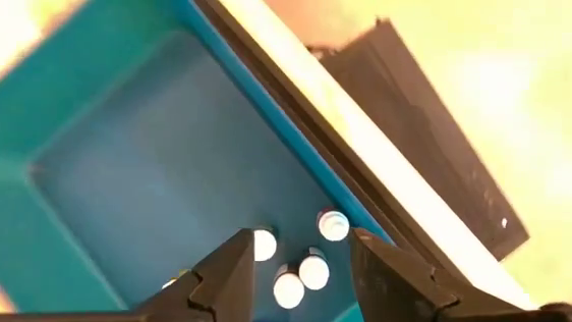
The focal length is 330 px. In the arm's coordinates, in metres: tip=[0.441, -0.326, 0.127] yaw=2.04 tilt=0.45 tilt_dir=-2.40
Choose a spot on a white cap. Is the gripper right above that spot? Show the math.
White cap: pixel (333, 220)
Going straight down, the gripper lands at: (310, 223)
Offset right in the picture ≈ 0.013 m
Offset up in the picture ≈ 0.004 m
Picture right, in the arm's axes = (cos(yaw), sin(yaw)) = (cos(2.04), sin(2.04)) = (-0.452, 0.892)
Picture up, in the arm's axes = (-sin(yaw), cos(yaw)) = (-0.892, -0.452)
Move = offset right × picture right + offset up × picture up = 0.013 × (-0.452, 0.892) + 0.004 × (-0.892, -0.452) = (-0.009, 0.010) m
New position = tip + move = (0.441, -0.326) + (-0.009, 0.010) = (0.432, -0.316) m
Length of the move = √((-0.009)² + 0.010²) = 0.013 m
Lined up (within 0.02 m)? 0.013 < 0.02, so yes
